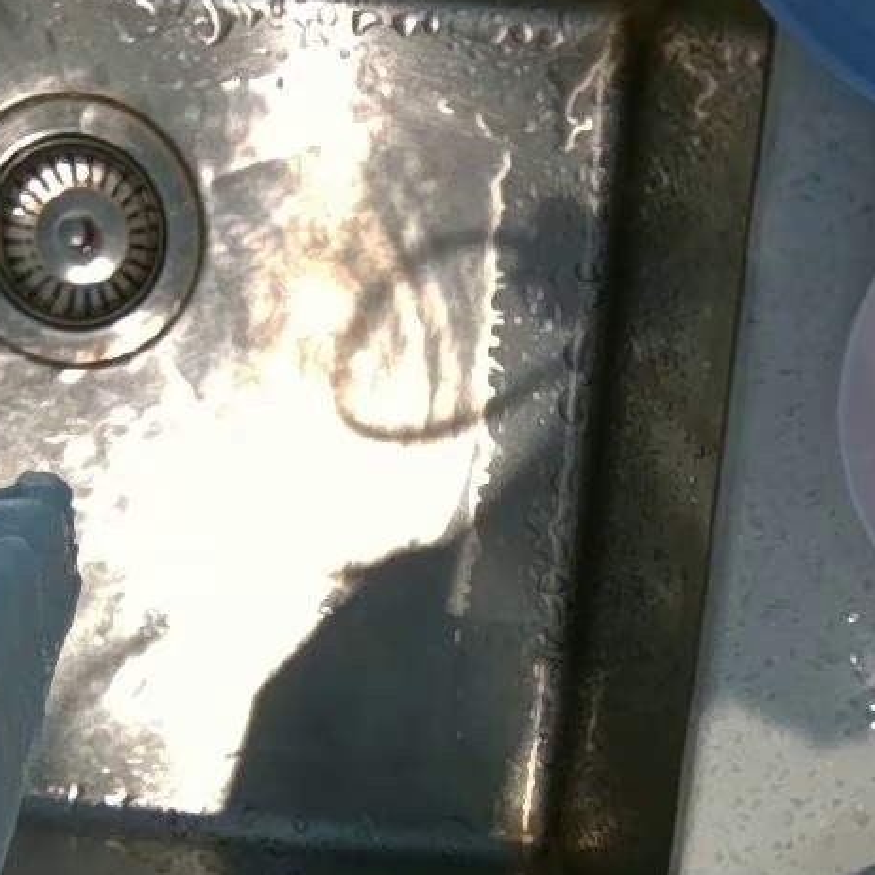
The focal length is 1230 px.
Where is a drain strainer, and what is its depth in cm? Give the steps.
Pixel: (72, 225)
Edge pixels: (72, 97), (72, 363)
Size in the image = 363 − 97 = 266 px
Actual size ≈ 11.6 cm
Depth = focal length × actual size / size in the image = 1230 × 11.6 / 266 = 53.6 cm
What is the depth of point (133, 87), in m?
0.537
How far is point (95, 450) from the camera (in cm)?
55.8
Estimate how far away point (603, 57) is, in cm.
52.1
